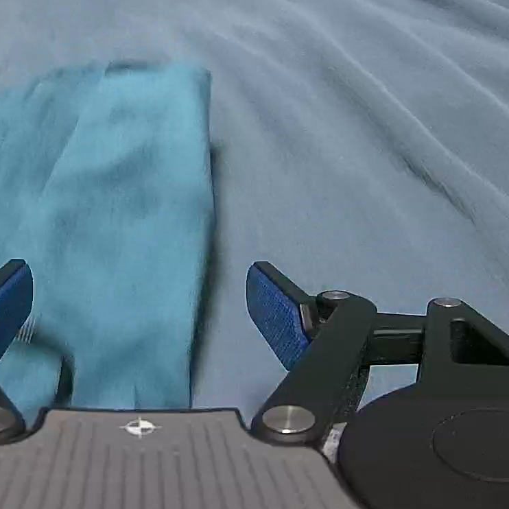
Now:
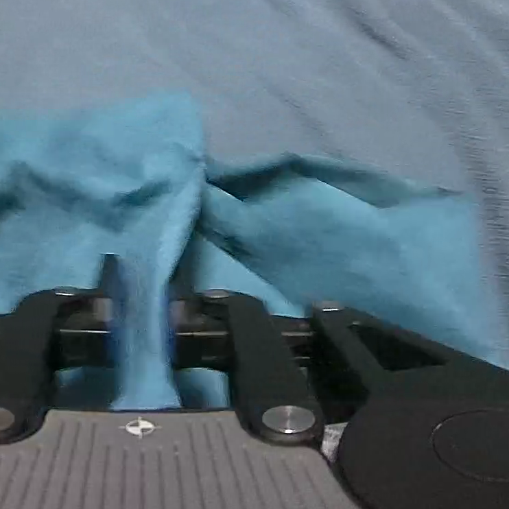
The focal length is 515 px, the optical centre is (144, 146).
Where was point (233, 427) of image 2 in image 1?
on the gripper
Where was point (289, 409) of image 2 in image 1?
on the gripper
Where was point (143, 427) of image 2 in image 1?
on the gripper
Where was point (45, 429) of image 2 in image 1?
on the gripper
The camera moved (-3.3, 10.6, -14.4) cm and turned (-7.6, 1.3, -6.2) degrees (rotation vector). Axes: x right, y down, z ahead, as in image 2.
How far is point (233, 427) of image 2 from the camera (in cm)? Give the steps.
Match in image 1: it moves with the camera, so can't triangulate
Depth by eye ≈ 5.8 cm
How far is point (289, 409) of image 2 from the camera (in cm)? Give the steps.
Match in image 1: it moves with the camera, so can't triangulate
Depth by eye ≈ 5.9 cm
